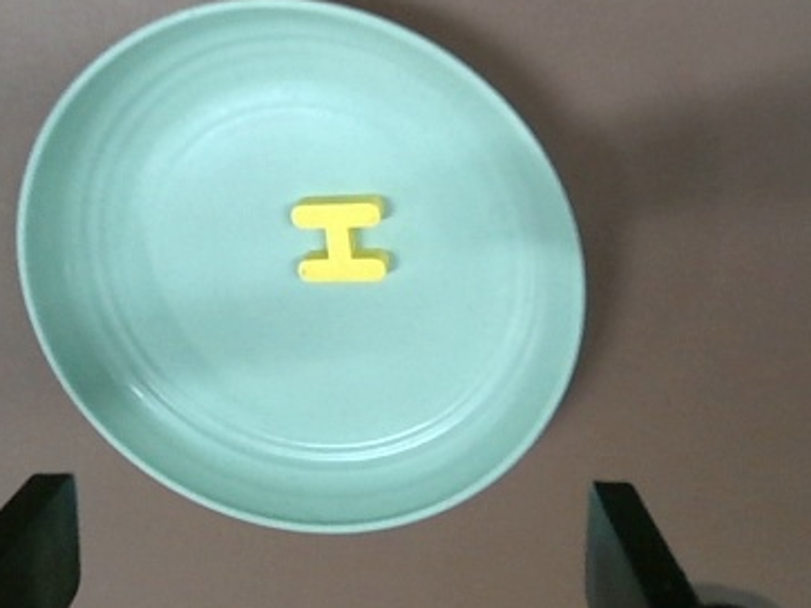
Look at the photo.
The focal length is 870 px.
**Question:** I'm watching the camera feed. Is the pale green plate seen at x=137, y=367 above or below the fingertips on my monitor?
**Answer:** Above.

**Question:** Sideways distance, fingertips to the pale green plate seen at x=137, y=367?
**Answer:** Left by 8.8 cm.

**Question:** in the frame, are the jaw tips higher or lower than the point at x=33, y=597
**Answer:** Higher.

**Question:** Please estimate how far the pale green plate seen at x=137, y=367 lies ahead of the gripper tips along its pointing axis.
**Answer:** 17.1 cm.

